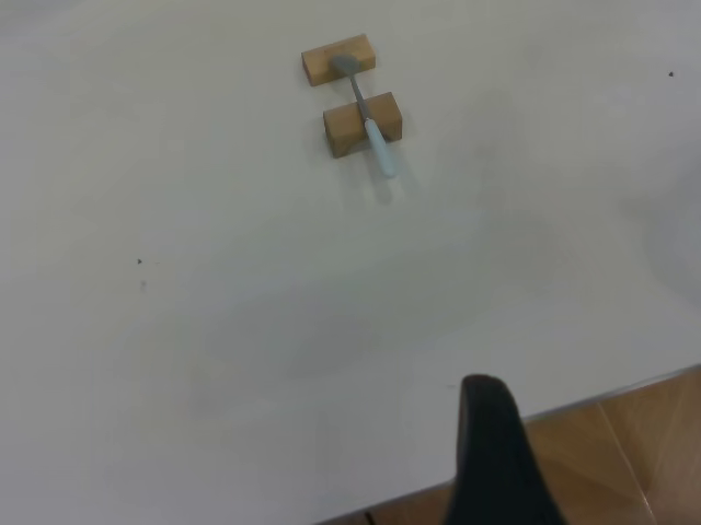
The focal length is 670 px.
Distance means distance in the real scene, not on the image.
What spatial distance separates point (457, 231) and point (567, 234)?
3.23 inches

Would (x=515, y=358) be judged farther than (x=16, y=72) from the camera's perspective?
No

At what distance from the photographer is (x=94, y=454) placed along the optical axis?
1.510ft

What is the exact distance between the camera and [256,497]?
0.44m

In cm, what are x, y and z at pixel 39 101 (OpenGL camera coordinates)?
(-28.2, 15.0, -60.1)

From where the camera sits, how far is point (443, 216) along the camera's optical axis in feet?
1.71

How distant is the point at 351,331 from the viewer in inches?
19.10

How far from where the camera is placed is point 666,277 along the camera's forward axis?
19.16 inches

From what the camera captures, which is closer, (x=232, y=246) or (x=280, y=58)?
(x=232, y=246)

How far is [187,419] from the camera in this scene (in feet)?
1.53

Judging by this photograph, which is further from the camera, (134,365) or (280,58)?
(280,58)

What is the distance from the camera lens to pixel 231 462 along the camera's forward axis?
0.45 m

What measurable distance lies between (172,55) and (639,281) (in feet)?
1.45

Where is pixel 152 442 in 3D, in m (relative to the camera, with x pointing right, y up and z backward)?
(-0.140, -0.118, -0.461)

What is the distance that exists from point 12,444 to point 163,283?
0.490 ft

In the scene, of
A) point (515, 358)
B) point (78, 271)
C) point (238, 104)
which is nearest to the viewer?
point (515, 358)

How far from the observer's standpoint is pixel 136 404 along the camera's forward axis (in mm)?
473

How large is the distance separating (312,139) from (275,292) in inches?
5.60

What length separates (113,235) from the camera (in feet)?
1.75

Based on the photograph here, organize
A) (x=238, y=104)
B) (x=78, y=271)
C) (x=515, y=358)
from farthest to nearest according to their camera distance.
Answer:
(x=238, y=104), (x=78, y=271), (x=515, y=358)

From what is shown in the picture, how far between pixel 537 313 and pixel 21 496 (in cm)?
37.4

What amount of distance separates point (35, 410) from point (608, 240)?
431 millimetres

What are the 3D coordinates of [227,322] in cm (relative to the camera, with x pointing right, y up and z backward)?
(-9.6, -3.8, -49.5)
